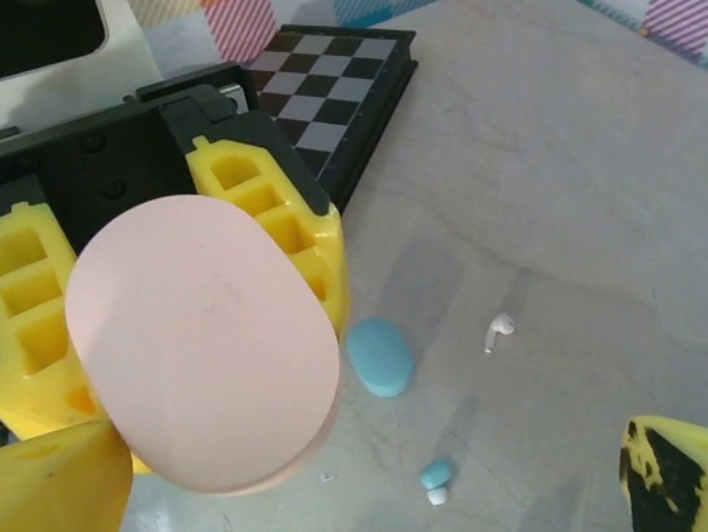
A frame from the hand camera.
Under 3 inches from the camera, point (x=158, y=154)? no
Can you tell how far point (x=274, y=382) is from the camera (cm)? around 9.0 centimetres
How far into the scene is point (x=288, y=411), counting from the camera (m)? around 0.088 metres
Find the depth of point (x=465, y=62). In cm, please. around 63.8 centimetres
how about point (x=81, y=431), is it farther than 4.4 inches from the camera no
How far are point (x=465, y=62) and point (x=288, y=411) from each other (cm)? around 63.1 centimetres
